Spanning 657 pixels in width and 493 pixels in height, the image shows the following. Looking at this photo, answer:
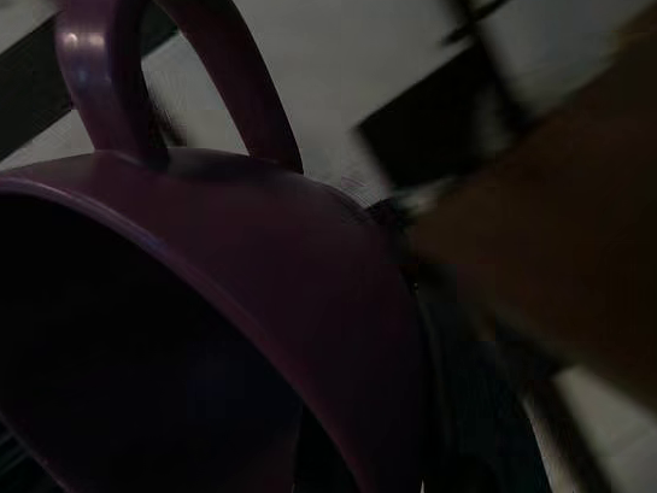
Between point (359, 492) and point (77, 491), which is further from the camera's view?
point (77, 491)

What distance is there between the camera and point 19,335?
0.364ft

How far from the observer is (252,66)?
0.097 m

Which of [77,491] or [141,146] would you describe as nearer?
[141,146]

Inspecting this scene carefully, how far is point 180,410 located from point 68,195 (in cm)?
9.7

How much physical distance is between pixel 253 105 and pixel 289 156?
13 millimetres

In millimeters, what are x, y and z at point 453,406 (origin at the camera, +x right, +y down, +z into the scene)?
(17, 22, 68)

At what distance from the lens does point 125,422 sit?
0.441 feet

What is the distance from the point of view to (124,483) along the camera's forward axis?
0.424ft

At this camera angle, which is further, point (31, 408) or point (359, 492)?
point (31, 408)

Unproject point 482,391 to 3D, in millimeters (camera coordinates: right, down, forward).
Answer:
(22, 21, 70)

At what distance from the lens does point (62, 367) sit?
0.124 metres

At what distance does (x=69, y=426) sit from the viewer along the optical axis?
126mm

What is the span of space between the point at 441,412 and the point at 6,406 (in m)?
0.101

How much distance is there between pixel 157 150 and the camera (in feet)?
0.224

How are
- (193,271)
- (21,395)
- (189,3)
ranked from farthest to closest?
(21,395), (189,3), (193,271)

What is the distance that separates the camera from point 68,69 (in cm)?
6.6

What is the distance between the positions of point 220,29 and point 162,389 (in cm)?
9.9

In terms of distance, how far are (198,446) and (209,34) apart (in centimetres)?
10.8

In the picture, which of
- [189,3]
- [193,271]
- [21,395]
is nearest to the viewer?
[193,271]

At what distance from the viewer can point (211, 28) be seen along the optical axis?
0.274 ft

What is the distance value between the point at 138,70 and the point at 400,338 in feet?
0.169

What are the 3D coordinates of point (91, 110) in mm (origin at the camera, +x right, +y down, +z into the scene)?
(-32, -18, 67)
